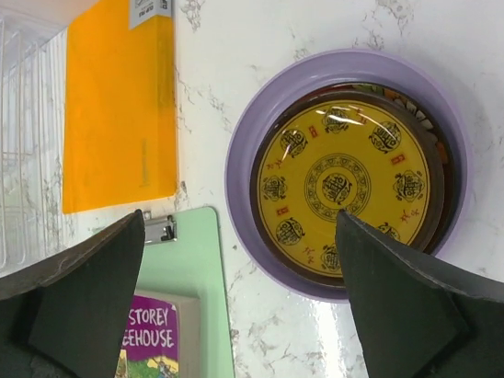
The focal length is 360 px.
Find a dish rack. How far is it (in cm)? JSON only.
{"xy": [7, 70], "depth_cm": 69.4}
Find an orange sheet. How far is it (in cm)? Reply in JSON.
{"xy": [120, 143], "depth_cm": 46.8}
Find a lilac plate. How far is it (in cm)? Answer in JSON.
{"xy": [326, 69], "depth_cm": 30.0}
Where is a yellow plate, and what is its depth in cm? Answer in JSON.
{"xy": [342, 150], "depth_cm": 28.7}
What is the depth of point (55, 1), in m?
0.536
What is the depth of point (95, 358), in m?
0.100
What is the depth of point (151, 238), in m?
0.414
